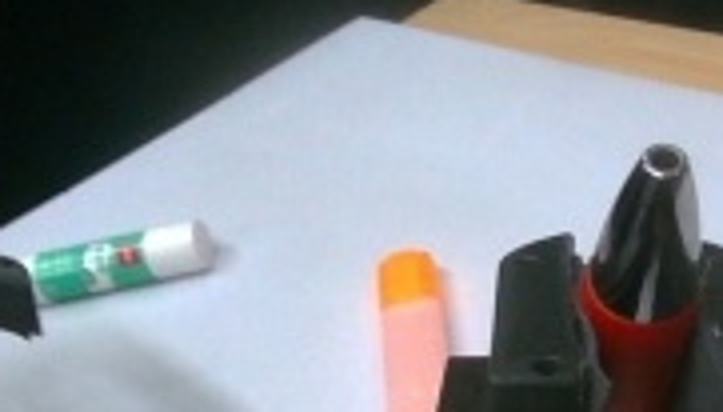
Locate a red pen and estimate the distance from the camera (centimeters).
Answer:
(629, 346), 8.8 centimeters

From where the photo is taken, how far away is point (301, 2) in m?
1.270

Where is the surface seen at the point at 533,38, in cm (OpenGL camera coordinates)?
(12.4, 12.0, -61.9)

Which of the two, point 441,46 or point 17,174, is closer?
point 441,46

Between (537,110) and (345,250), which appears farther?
(537,110)

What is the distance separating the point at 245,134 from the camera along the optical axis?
1.881ft

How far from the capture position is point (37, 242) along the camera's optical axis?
53.6 cm

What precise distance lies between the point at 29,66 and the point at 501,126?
0.688m

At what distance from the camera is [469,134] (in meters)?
0.497

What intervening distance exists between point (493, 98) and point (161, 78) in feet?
2.257

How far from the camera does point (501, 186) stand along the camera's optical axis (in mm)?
446

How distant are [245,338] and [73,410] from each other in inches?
3.05

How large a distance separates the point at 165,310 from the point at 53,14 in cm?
68.8

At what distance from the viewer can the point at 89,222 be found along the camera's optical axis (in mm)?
537

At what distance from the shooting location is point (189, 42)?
1152 millimetres

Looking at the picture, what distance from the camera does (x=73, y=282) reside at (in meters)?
0.464

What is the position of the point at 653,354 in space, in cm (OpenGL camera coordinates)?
(3.1, -1.6, -8.8)

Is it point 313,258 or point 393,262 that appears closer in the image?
point 393,262
